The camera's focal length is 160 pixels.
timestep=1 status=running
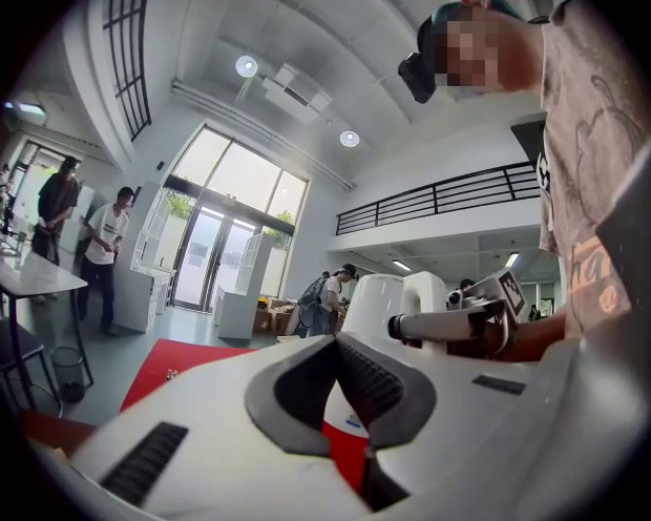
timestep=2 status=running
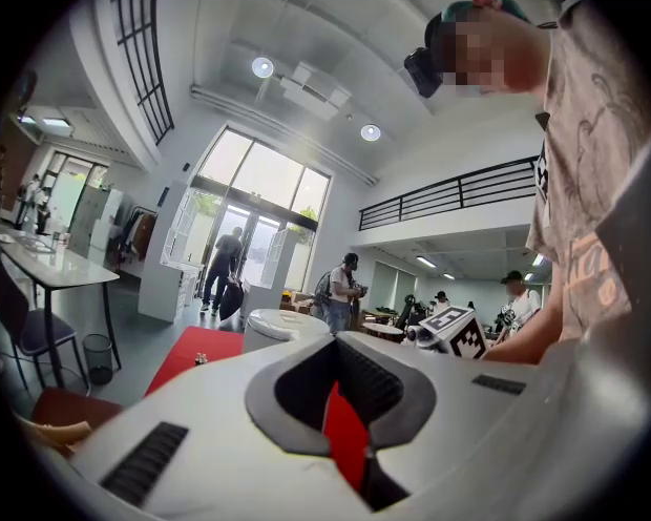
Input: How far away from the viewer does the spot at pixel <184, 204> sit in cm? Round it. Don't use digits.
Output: One hundred seventy-one centimetres
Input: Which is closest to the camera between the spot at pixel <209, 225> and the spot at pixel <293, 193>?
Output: The spot at pixel <209, 225>
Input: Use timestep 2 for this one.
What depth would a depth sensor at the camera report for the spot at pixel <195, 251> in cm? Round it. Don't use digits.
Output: Two hundred sixty-nine centimetres
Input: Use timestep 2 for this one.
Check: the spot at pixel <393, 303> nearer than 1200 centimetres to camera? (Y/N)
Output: Y
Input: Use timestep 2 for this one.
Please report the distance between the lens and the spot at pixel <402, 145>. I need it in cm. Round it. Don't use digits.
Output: Three hundred forty-eight centimetres
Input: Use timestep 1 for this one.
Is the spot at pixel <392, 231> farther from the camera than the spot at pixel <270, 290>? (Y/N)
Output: N
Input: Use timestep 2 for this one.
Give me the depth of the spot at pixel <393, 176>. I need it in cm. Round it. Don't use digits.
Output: Three hundred sixty-seven centimetres
